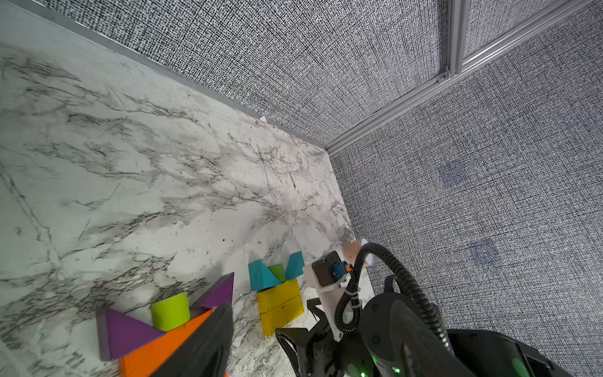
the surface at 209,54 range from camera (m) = 0.375
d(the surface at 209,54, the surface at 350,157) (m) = 0.555
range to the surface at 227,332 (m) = 0.090
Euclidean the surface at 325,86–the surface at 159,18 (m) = 0.362
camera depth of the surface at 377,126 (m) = 0.754
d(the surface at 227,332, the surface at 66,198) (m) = 0.230
